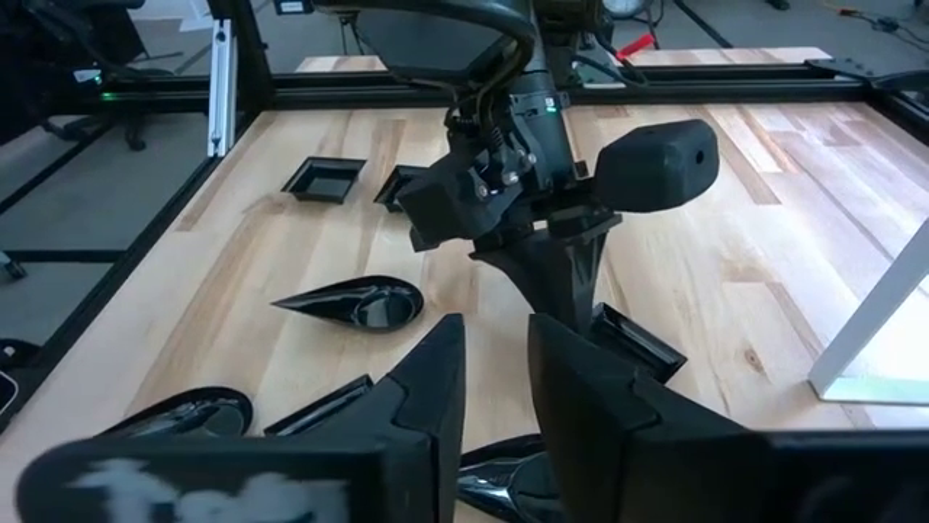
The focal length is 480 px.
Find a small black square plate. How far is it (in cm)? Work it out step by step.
Location: (321, 182)
Endpoints: (290, 178), (354, 182)
Span in pixels = sqrt((354 - 290)^2 + (182 - 178)^2) = 64 px
Physical span: about 5.8 cm
Distance from the camera = focal length * physical span / span in pixels = 480 * 5.8 / 64 = 43.5 cm
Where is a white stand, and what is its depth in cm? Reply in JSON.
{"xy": [836, 387], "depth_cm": 27.3}
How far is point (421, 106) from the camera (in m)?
0.575
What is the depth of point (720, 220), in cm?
39.4
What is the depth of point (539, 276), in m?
0.267
